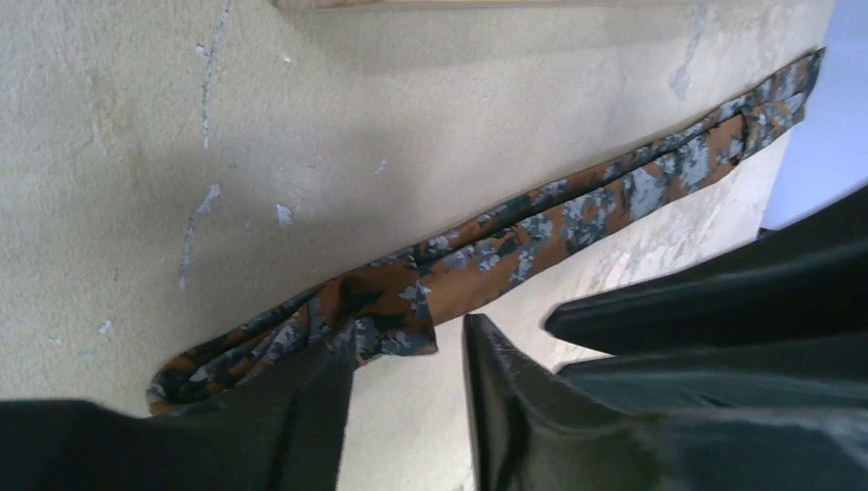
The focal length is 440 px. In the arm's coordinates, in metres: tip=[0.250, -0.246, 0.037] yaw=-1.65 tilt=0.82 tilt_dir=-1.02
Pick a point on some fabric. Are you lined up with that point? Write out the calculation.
Fabric: pixel (544, 227)
Going straight down, the gripper lands at: (417, 324)
Gap right in the image: about 0.086 m
Gap up in the image: about 0.012 m
Image right, in the arm's axes = (cos(yaw), sin(yaw)) = (cos(-1.65), sin(-1.65)) = (-0.079, -0.997)
Image up, in the arm's axes = (-sin(yaw), cos(yaw)) = (0.997, -0.079)
Move = gap right * image right + gap up * image up = 0.086 * (-0.079, -0.997) + 0.012 * (0.997, -0.079) = (0.005, -0.087) m
New position = tip + move = (0.250, -0.246) + (0.005, -0.087) = (0.255, -0.333) m
Distance to move = sqrt(0.005^2 + (-0.087)^2) = 0.087 m
Lined up (within 0.02 m)? 0.087 >= 0.02, so no
